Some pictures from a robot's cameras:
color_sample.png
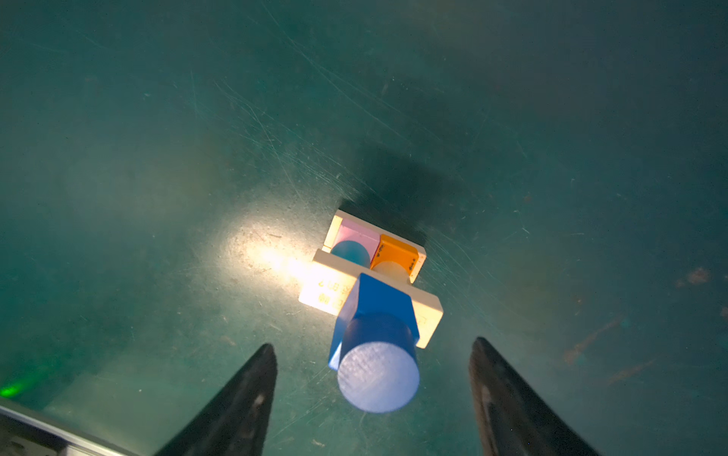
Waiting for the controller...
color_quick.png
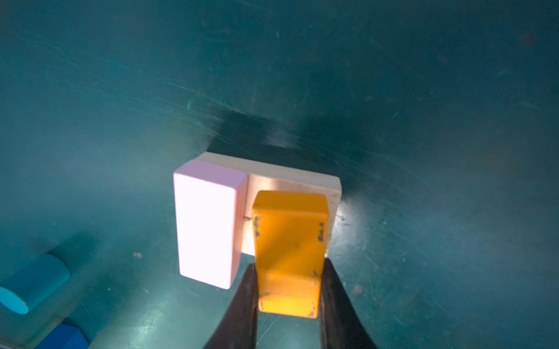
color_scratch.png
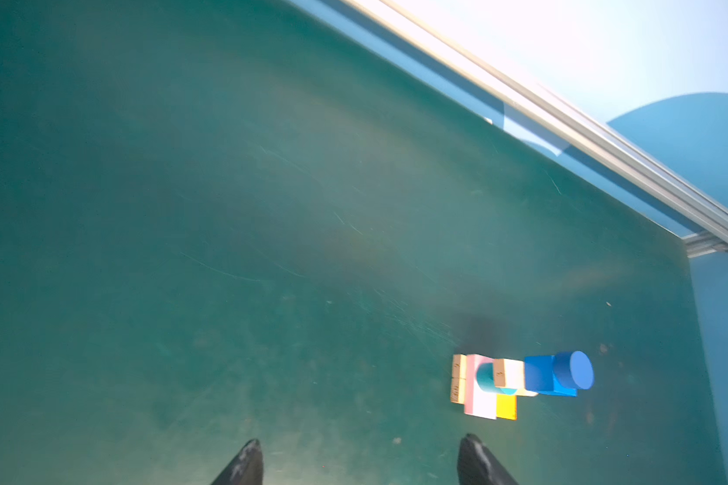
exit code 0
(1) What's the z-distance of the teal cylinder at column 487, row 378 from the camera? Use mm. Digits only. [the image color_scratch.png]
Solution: 304
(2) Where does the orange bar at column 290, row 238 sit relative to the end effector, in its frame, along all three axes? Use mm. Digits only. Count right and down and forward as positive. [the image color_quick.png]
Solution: (4, -31, -10)
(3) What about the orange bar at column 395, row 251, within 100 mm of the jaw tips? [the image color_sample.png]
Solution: Yes
